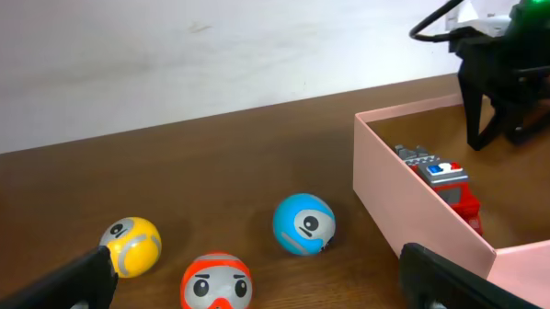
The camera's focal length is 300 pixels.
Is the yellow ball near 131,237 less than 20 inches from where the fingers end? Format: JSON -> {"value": true}
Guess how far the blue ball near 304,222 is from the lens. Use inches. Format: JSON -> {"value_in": 10.4}
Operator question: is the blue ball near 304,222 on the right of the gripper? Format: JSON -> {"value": true}
